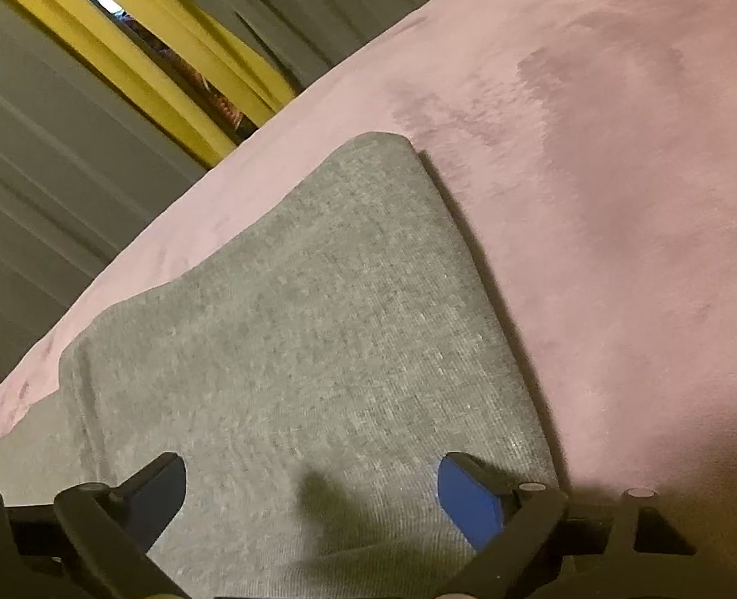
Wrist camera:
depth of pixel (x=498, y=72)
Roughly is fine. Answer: Approximately 29 centimeters
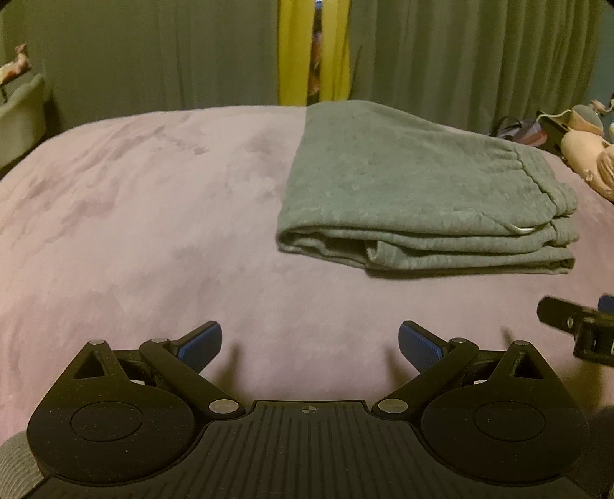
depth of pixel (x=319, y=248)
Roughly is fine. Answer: Approximately 24 centimeters
